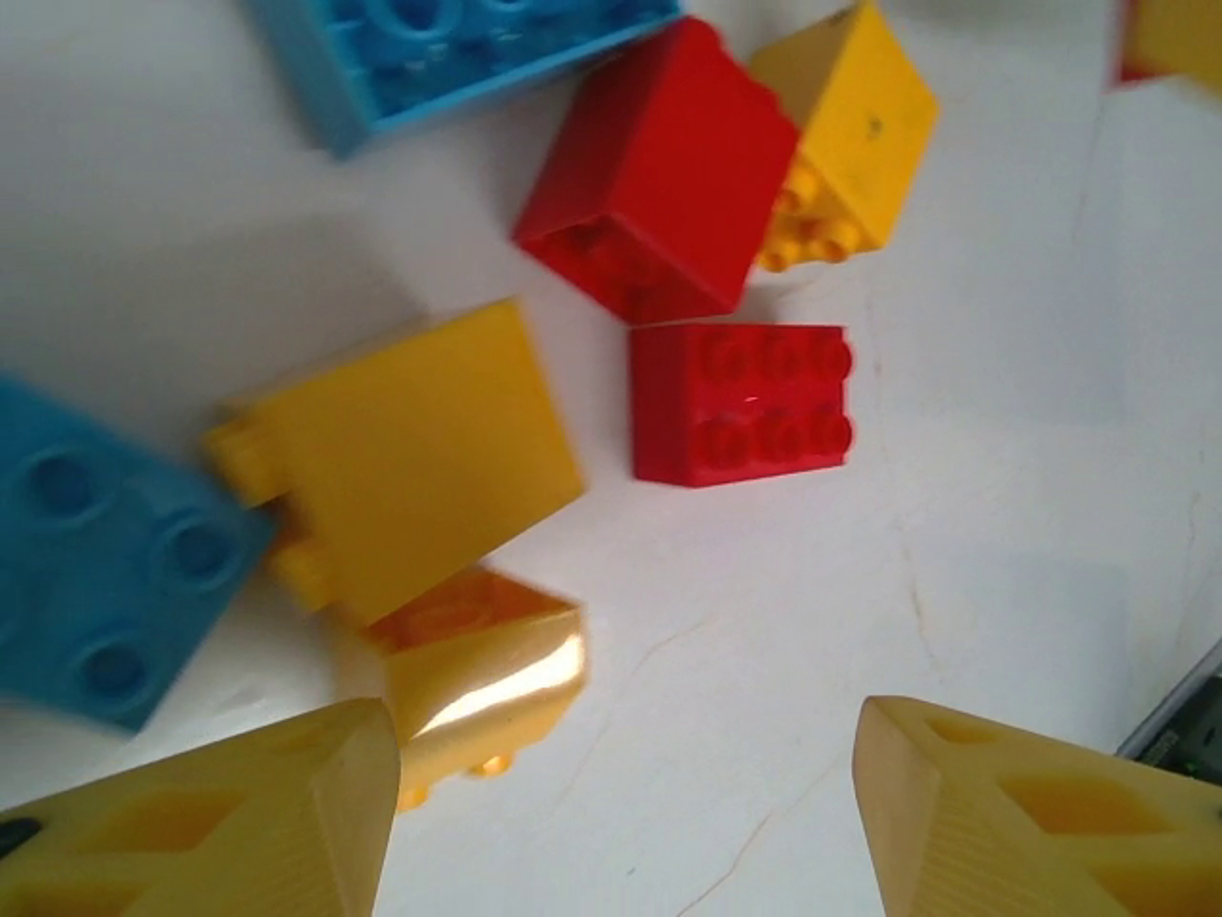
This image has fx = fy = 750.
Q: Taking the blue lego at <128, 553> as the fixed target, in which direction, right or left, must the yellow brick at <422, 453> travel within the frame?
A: left
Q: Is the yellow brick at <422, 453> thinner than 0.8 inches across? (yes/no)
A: no
